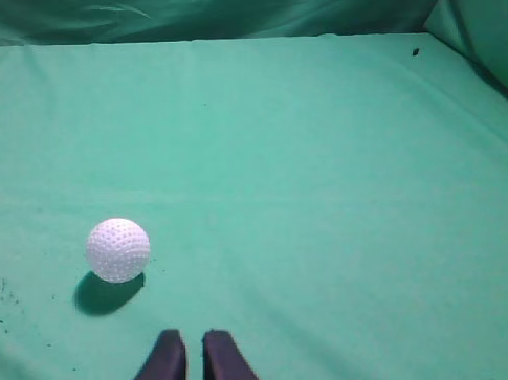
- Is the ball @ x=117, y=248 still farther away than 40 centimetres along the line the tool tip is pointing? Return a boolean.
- false
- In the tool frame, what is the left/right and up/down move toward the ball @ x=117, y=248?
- left: 3.9 centimetres, then down: 7.0 centimetres
